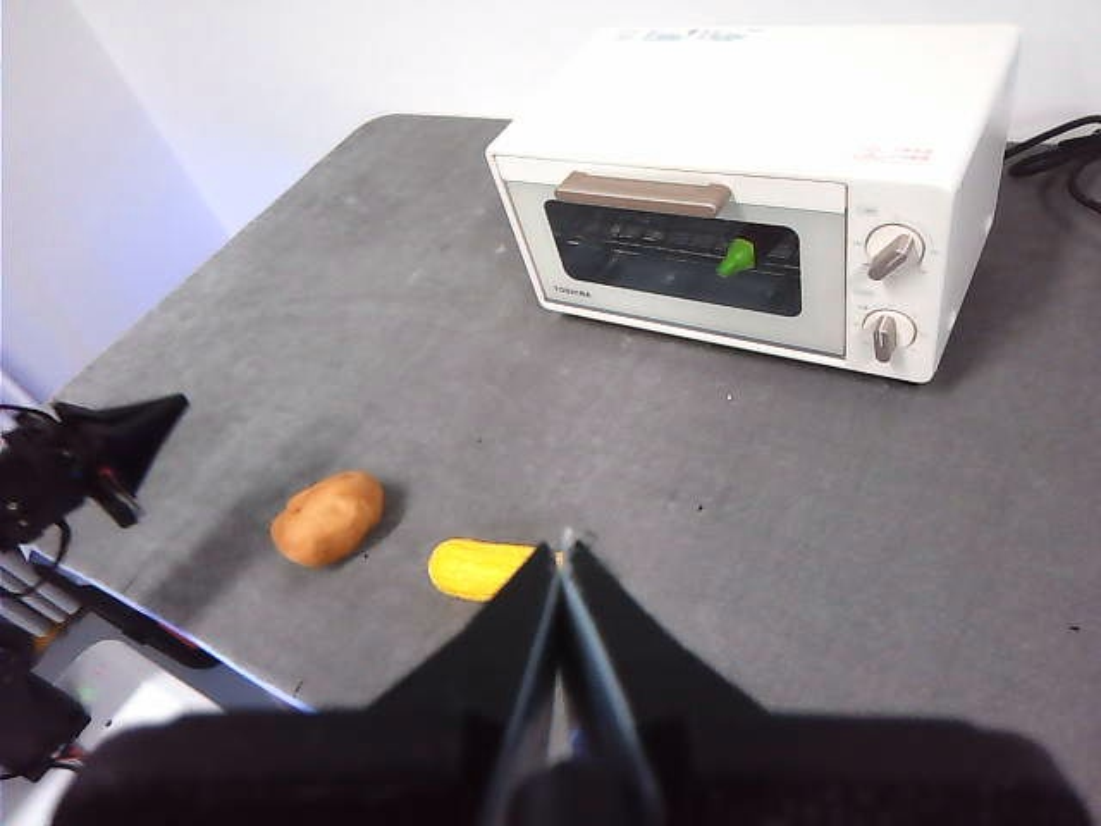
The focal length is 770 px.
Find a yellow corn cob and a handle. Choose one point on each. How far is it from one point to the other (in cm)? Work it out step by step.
Yellow corn cob: pixel (468, 568), depth: about 56.9 cm
Handle: pixel (647, 197), depth: about 55.9 cm
Difference across the image: about 30.0 cm
Depth difference = 56.9 - 55.9 = 1.0 cm
Total distance = sqrt(difference across the image^2 + depth difference^2) = sqrt(30.0^2 + 1.0^2) = 30.0 cm
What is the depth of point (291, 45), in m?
1.205
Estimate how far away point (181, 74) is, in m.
1.385
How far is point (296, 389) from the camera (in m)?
0.815
